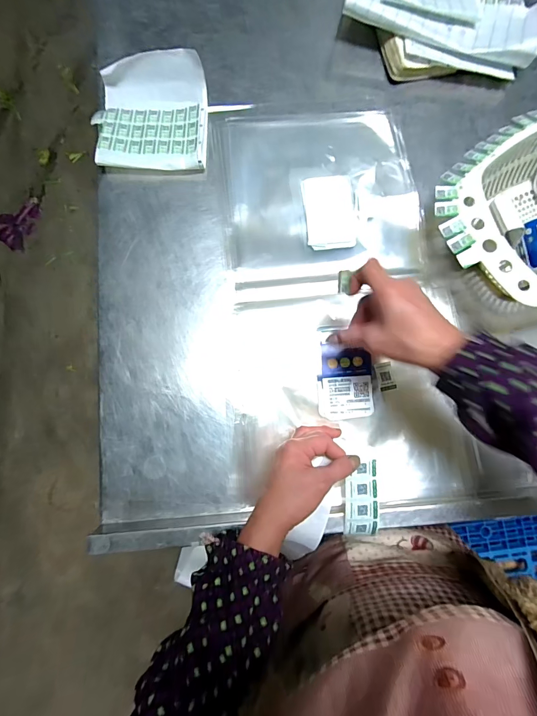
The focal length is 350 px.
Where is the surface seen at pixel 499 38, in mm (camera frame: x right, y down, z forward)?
(332, -459, 504)

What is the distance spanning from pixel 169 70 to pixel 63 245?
40.72 inches

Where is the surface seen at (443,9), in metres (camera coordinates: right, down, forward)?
(0.250, -0.497, 0.501)

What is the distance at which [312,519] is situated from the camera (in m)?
0.40

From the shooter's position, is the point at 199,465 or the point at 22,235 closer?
the point at 199,465

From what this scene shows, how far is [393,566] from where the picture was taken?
1.369ft

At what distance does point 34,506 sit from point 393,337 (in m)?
1.35

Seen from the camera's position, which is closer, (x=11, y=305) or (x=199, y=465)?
(x=199, y=465)

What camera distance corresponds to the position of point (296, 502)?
344 mm

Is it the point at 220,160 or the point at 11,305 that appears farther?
the point at 11,305

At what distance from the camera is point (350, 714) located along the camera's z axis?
0.20 metres

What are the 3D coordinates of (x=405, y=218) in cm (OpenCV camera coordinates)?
(18.4, -18.8, 47.2)

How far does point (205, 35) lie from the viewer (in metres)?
0.54

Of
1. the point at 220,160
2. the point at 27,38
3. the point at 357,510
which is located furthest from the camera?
the point at 27,38

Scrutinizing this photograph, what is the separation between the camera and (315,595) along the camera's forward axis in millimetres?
406

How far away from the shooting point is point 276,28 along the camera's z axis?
54.6cm

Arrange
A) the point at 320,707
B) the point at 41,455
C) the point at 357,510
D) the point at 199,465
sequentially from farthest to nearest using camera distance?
the point at 41,455 → the point at 199,465 → the point at 357,510 → the point at 320,707

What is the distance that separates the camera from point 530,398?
10.64 inches

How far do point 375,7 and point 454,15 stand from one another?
0.375ft

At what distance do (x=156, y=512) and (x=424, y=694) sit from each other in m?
0.33

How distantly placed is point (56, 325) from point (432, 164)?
1251 mm

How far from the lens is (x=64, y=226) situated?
4.387 ft

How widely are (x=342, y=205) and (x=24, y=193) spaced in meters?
1.45
